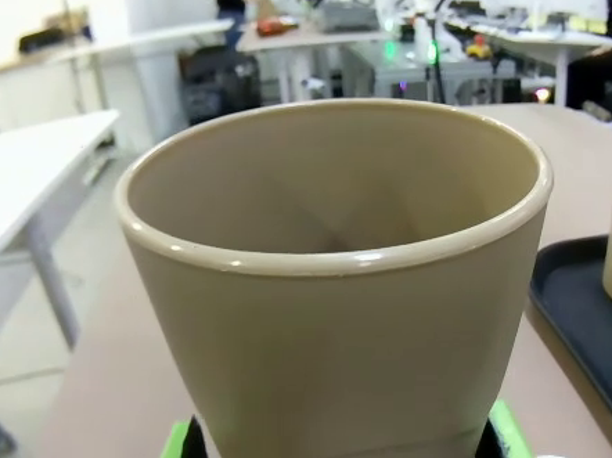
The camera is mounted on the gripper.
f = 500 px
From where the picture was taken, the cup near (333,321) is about 0.068 meters away.
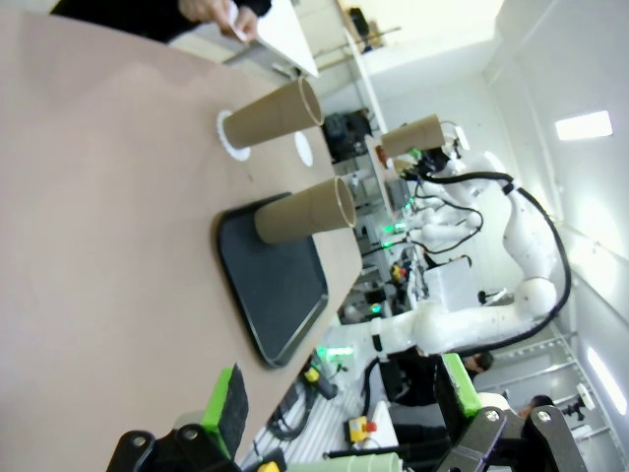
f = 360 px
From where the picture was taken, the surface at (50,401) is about 0.216 meters away.
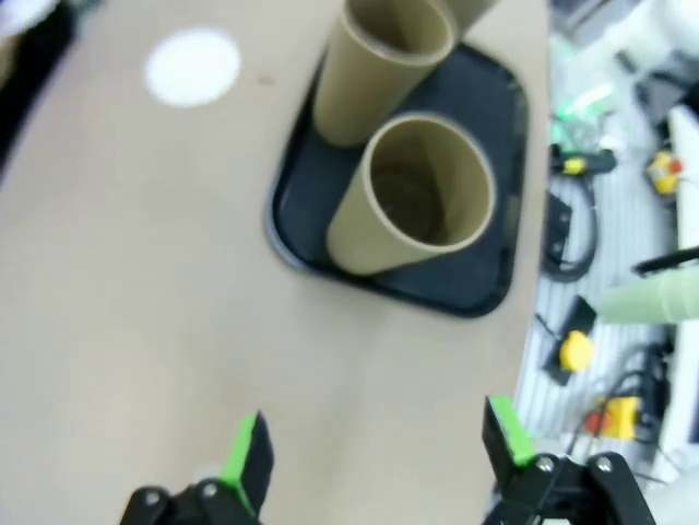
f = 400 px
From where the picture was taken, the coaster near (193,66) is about 0.361 meters away.
